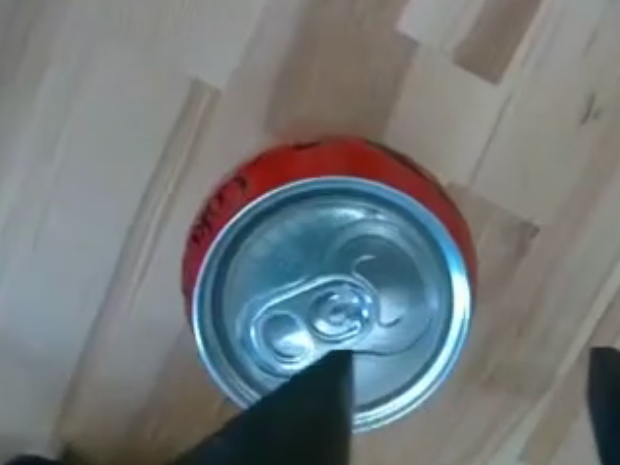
How far off is the red can seen at column 333, row 284 from whoever took this picture?
About 12.3 centimetres

How far off is point column 335, row 335 from whoever took this picture?
About 12.5 centimetres

How far off is point column 585, row 297 from whoever took this picture?
About 25.4 centimetres

